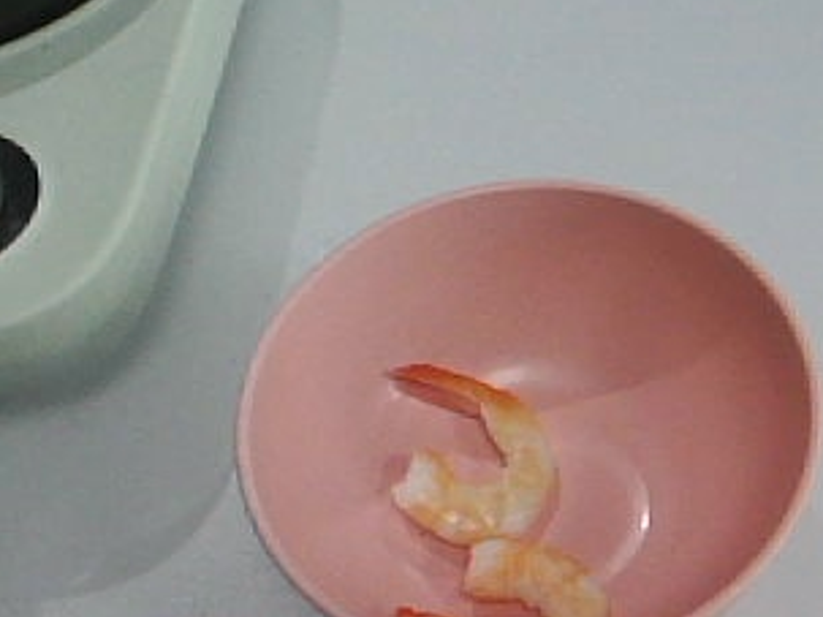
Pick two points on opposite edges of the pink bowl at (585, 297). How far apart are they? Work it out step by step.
True size ≈ 13.1 cm
Edge pixels: (240, 433), (818, 433)
Size in the image = 818 - 240 = 578 px
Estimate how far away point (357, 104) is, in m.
0.446
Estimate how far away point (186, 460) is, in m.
0.374
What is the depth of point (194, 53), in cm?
38.1
